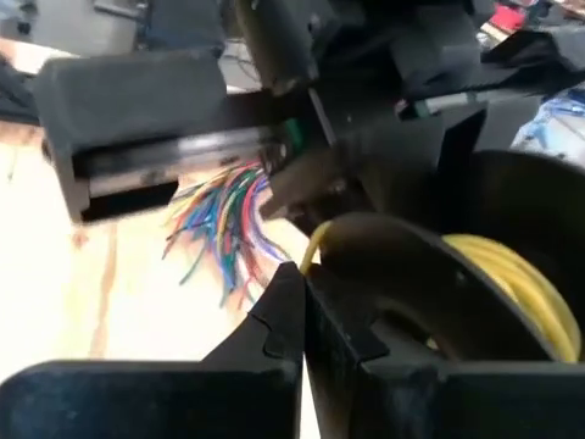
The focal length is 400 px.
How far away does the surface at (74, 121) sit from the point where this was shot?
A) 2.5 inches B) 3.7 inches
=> A
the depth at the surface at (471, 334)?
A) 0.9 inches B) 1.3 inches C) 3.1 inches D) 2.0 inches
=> C
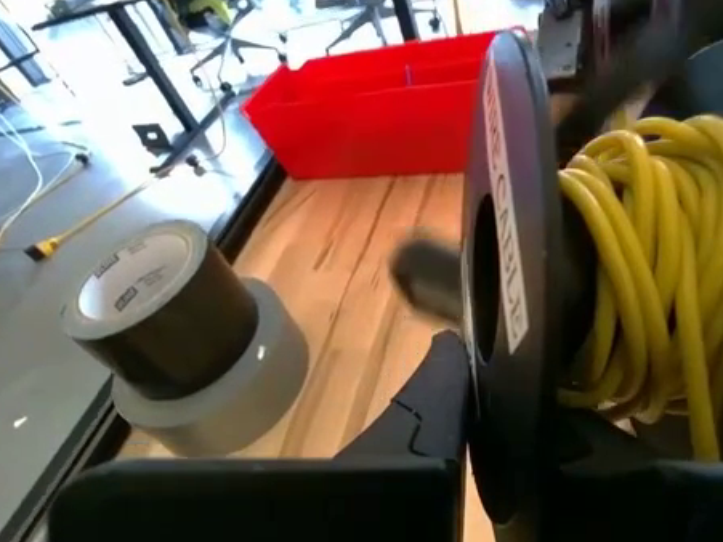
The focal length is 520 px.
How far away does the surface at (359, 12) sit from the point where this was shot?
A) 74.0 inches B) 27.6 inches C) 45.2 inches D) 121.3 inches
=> D
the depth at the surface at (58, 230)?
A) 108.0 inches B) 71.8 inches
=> A
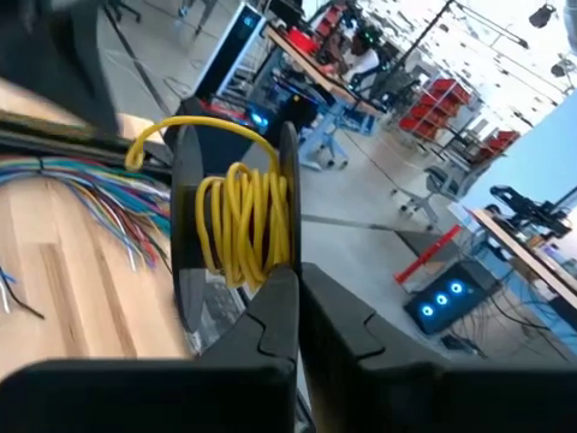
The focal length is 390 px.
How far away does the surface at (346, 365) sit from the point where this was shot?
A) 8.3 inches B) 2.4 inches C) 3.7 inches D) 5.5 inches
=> B
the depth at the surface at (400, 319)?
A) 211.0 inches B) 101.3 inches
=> B
